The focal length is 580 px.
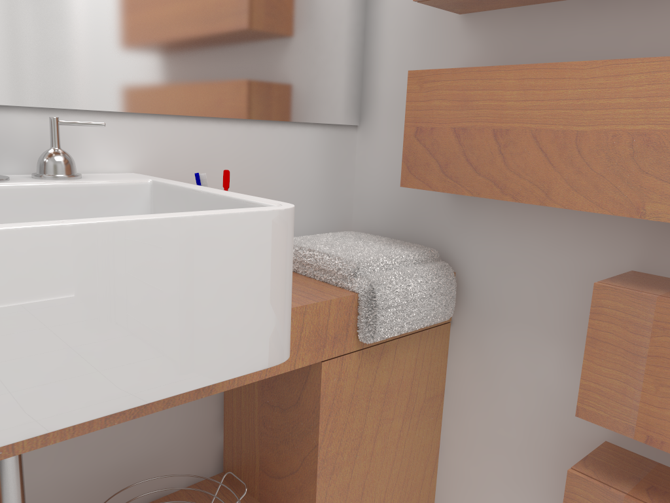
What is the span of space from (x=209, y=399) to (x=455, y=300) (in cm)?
63

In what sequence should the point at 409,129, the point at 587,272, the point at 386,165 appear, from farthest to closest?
the point at 386,165, the point at 409,129, the point at 587,272

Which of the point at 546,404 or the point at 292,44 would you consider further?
the point at 292,44

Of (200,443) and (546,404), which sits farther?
(200,443)

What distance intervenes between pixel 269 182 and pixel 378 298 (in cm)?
44

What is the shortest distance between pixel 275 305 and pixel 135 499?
0.71 meters

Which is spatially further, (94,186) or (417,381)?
(417,381)

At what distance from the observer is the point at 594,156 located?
956mm

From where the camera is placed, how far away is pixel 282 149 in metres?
1.42

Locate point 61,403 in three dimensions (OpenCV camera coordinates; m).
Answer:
(-0.29, 0.16, 0.61)

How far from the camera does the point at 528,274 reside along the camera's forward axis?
1.25 m

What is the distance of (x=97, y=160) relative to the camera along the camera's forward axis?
112 centimetres

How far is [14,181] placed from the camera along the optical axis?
0.93 m

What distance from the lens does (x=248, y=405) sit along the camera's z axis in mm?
1347

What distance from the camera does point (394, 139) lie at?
4.87 feet

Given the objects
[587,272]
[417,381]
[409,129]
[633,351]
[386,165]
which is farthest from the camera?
[386,165]

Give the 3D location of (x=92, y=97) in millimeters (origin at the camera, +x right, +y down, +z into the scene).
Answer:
(-454, -289, 1087)

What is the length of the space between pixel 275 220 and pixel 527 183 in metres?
0.52

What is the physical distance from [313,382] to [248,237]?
52 cm

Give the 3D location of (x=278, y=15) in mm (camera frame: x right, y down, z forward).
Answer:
(-130, -541, 1330)

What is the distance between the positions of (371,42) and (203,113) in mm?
521

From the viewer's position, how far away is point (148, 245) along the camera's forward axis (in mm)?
640

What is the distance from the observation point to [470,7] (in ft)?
4.03
